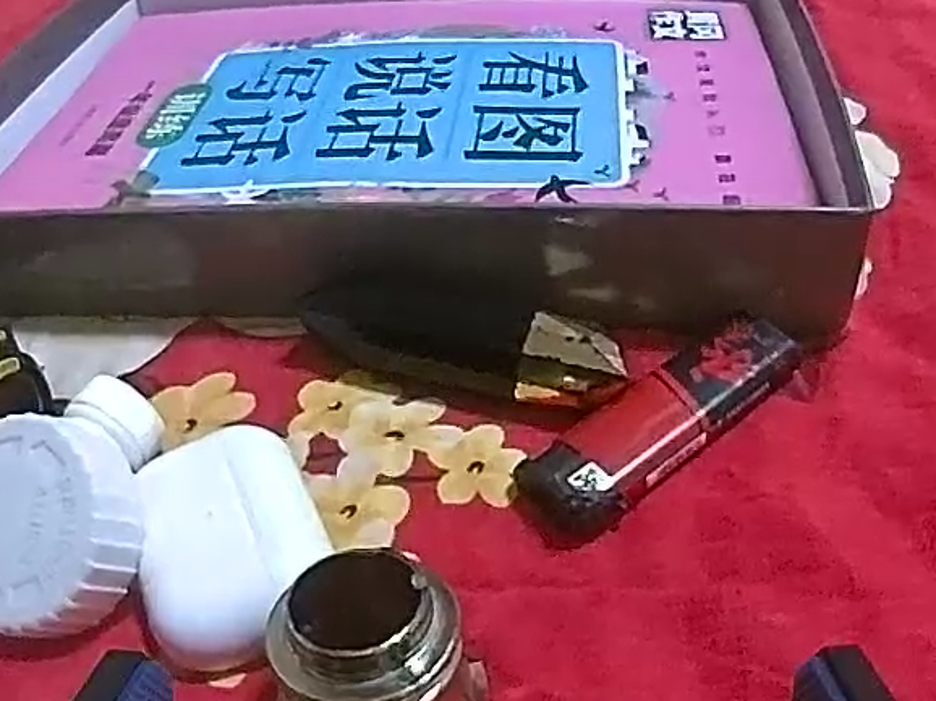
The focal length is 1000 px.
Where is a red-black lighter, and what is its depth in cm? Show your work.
Pixel: (664, 424)
Opposite edges: (631, 383), (687, 462)
Span in the image = sqrt((687 - 631)**2 + (462 - 383)**2) = 97 px
Physical span ~ 2.3 cm
Distance = focal length * physical span / span in the image = 1000 * 2.3 / 97 = 23.7 cm
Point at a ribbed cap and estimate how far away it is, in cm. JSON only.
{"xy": [41, 530], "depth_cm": 19.8}
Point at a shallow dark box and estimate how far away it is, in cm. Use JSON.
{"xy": [348, 263], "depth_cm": 26.3}
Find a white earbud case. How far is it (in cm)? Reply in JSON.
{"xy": [227, 530], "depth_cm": 21.2}
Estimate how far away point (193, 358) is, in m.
0.267
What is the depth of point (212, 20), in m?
0.431
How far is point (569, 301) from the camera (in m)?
0.264
